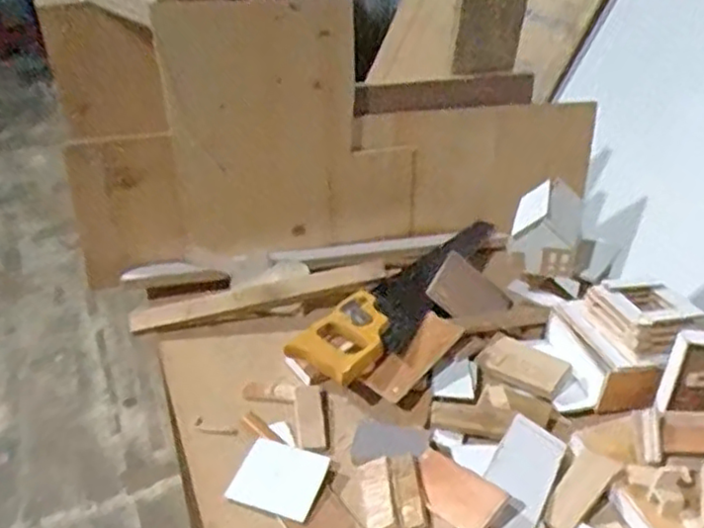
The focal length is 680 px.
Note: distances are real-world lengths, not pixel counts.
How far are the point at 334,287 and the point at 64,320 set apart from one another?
4.221 ft

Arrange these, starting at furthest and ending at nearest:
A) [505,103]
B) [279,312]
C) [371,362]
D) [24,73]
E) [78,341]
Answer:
[24,73]
[78,341]
[505,103]
[279,312]
[371,362]

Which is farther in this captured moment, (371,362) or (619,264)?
(619,264)

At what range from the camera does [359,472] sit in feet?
2.145

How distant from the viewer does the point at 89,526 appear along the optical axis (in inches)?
58.48

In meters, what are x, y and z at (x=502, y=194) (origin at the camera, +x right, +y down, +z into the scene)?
(0.220, -0.102, 0.993)

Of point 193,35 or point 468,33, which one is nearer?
point 193,35

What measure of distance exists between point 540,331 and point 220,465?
404 millimetres

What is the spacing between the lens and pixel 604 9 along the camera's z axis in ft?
4.352

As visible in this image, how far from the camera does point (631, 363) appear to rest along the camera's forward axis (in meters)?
0.708

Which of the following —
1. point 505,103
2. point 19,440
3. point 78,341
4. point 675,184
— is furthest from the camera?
point 78,341

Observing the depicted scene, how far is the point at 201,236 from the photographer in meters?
0.902

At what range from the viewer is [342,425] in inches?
27.90

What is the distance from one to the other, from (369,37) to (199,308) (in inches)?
75.52

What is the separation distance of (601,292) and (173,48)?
54.1 cm

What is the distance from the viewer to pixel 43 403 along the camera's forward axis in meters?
1.729

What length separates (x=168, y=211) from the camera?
0.859m

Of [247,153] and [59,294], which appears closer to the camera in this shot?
[247,153]

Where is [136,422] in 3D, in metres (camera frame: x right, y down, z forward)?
(-0.534, 0.394, 1.687)

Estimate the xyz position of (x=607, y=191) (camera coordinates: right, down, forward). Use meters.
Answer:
(0.485, -0.138, 1.290)

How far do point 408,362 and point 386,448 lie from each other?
101mm

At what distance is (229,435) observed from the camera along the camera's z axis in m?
0.706

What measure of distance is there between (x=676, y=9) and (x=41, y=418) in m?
1.666
